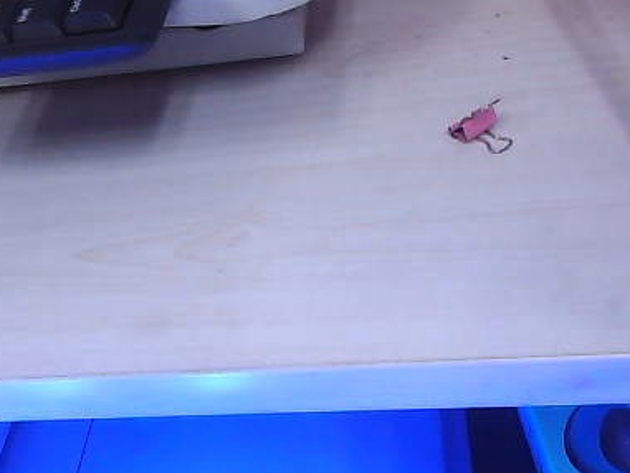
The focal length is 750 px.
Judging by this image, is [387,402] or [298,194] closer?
[387,402]

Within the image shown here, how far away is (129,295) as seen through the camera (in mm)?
258

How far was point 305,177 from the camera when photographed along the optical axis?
0.290 meters

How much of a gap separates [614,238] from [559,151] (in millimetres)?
46

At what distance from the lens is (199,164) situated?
0.303 metres

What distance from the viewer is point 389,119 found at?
30.8 cm

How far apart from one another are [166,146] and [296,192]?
0.217 ft

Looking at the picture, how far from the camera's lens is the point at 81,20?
241 millimetres

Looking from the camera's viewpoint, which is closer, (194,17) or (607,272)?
(607,272)

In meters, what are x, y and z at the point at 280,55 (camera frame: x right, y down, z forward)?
(-0.016, -0.081, 0.346)

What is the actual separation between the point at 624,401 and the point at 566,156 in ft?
0.306

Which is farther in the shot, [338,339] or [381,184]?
[381,184]

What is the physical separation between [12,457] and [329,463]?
44.1 centimetres

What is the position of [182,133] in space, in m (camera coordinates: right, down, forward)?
(-0.056, -0.044, 0.319)

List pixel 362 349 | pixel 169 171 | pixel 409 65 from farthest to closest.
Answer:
pixel 409 65, pixel 169 171, pixel 362 349

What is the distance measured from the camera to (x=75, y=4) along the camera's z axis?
9.70 inches

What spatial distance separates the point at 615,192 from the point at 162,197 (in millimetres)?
162

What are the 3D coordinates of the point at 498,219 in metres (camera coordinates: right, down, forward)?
(0.062, -0.006, 0.264)

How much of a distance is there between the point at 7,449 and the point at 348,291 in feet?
3.016

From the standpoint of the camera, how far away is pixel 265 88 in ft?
1.092

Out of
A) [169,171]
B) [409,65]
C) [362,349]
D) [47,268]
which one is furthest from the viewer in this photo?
[409,65]

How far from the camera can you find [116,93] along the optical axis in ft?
1.133

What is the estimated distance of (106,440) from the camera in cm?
102.0
